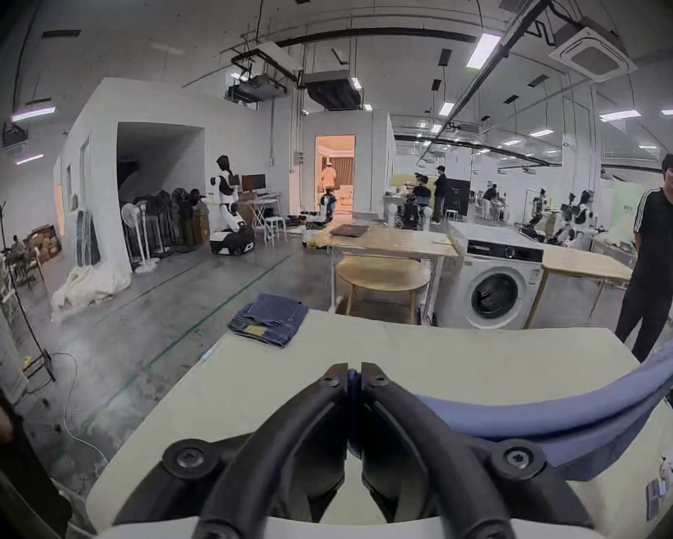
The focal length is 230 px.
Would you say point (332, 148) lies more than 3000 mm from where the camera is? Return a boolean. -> true
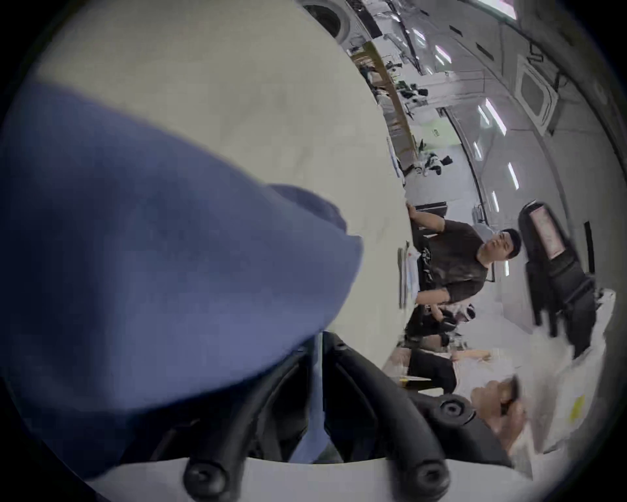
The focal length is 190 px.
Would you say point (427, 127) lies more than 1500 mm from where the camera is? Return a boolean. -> true
